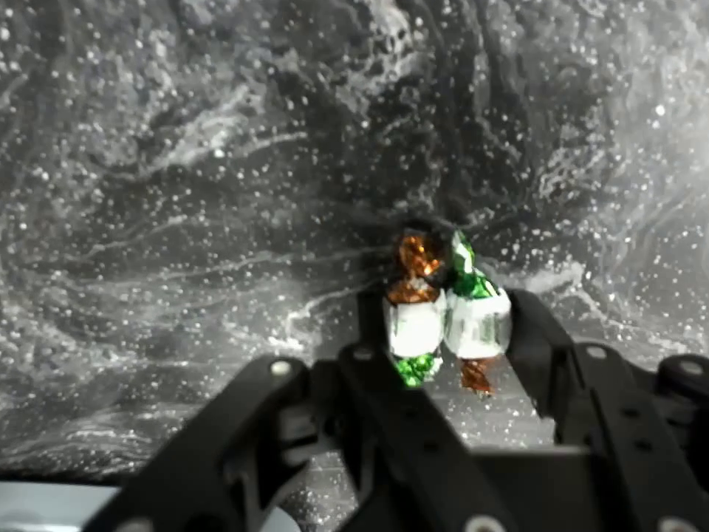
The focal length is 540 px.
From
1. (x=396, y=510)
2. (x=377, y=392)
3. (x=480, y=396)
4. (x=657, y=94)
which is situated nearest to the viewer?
(x=396, y=510)

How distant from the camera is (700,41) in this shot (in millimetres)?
130

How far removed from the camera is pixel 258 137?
149mm

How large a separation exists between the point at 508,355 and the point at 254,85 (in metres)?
0.11

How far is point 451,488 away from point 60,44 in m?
0.14

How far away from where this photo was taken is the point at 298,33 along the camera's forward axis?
134 mm

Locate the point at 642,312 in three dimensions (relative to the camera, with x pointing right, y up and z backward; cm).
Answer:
(9.1, -1.5, -17.2)

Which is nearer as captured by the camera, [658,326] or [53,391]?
[658,326]

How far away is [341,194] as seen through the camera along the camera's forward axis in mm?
157

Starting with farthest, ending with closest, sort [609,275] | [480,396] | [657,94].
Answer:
[480,396], [609,275], [657,94]

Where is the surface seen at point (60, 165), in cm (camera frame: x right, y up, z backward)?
(-8.6, 2.9, -15.6)

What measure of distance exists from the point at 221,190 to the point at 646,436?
12.1cm

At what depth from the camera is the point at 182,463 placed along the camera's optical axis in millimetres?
90

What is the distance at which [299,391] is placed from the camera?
115mm

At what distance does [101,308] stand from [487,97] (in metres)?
0.14

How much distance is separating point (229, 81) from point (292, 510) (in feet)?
0.61

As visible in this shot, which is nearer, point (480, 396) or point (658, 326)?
point (658, 326)

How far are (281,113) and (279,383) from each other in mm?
73

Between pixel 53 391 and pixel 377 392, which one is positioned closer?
pixel 377 392

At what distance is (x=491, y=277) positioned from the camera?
169mm

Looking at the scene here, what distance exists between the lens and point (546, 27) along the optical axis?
13.0 cm

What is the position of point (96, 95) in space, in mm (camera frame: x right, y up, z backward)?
(-69, 46, -145)

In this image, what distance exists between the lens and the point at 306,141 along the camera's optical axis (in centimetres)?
14.9
